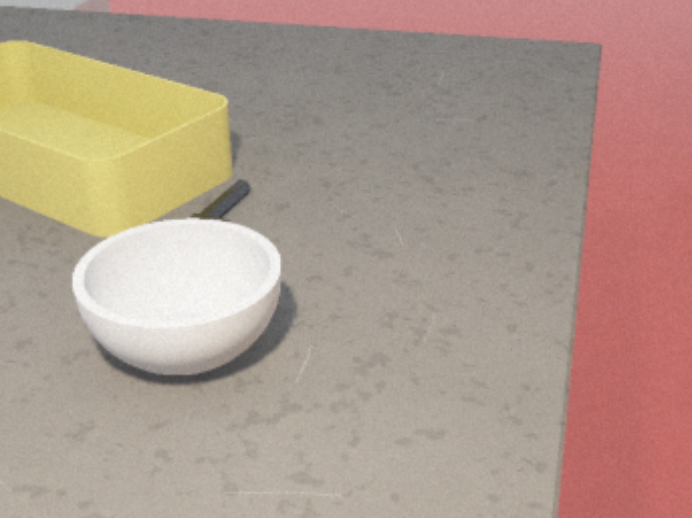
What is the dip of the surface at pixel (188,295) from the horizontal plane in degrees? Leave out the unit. 46
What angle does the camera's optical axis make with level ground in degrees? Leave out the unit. 31
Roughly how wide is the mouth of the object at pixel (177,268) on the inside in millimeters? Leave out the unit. 77
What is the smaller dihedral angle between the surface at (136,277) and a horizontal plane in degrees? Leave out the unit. 65
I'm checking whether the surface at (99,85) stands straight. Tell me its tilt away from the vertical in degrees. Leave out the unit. 0
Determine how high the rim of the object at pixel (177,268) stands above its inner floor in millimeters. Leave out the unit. 36
